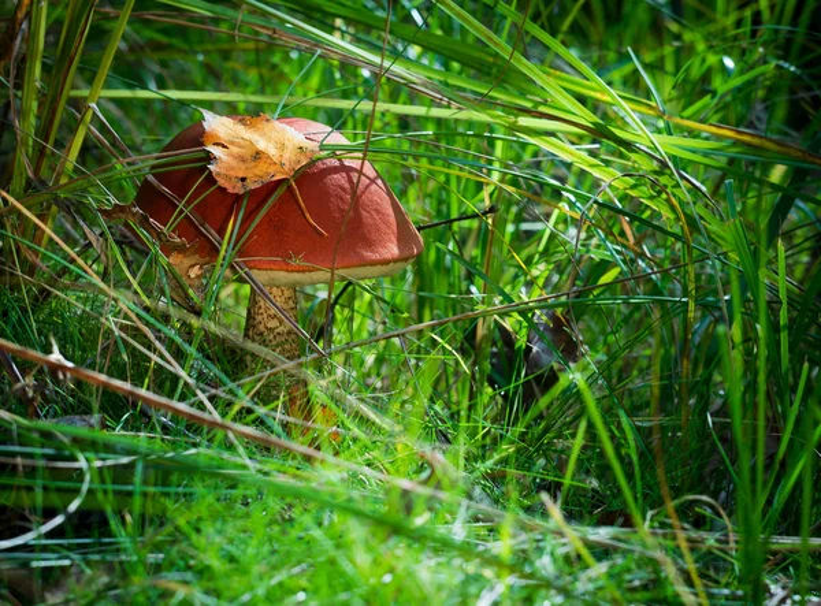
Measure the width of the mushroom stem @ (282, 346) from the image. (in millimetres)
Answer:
22 millimeters
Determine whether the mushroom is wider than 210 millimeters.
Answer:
no
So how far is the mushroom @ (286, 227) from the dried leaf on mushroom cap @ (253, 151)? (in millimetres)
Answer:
31 millimeters
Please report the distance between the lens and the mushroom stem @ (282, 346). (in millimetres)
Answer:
524 millimeters
